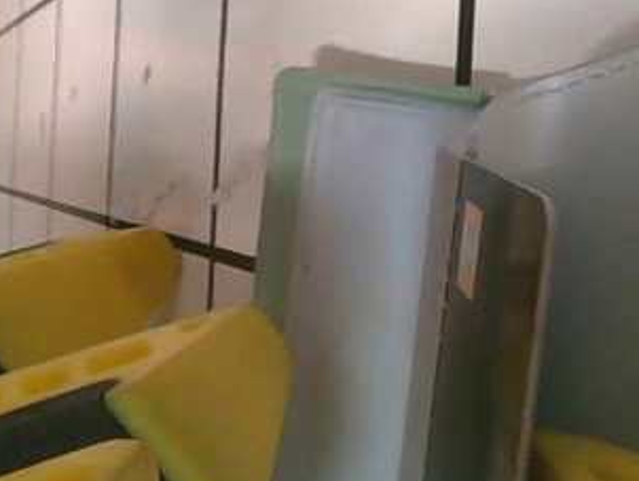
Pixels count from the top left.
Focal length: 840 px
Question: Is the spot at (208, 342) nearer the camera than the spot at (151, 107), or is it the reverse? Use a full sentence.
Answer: Of the spot at (208, 342) and the spot at (151, 107), nearest the camera position is the spot at (208, 342).

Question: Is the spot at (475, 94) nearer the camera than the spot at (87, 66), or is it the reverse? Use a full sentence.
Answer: Of the spot at (475, 94) and the spot at (87, 66), nearest the camera position is the spot at (475, 94).

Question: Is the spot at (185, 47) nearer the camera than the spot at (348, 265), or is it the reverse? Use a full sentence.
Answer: Of the spot at (185, 47) and the spot at (348, 265), nearest the camera position is the spot at (348, 265).

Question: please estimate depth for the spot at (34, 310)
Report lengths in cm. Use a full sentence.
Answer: The spot at (34, 310) has a depth from the camera of 22.9cm.

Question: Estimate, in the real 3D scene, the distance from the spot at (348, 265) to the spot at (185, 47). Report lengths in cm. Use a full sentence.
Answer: The estimated distance from the spot at (185, 47) to the spot at (348, 265) is 11.5cm.

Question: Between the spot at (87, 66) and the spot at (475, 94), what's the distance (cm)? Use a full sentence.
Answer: A string stretched from the spot at (87, 66) to the spot at (475, 94) would measure 24.7cm.

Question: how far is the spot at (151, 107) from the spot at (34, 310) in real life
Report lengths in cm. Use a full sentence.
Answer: The spot at (34, 310) and the spot at (151, 107) sit about 7.7cm from each other.

